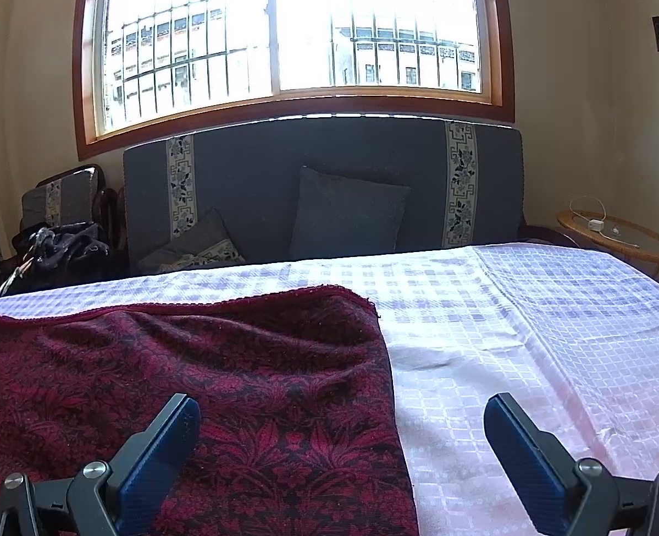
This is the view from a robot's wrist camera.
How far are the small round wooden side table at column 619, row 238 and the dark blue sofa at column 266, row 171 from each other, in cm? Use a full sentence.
The distance of the small round wooden side table at column 619, row 238 from the dark blue sofa at column 266, row 171 is about 121.6 centimeters.
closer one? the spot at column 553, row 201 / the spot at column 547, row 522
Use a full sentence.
Checking the spot at column 553, row 201 against the spot at column 547, row 522, the one with less depth is the spot at column 547, row 522.
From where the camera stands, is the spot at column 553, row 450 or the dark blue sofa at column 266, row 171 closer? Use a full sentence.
Of the spot at column 553, row 450 and the dark blue sofa at column 266, row 171, the shallower in depth is the spot at column 553, row 450.
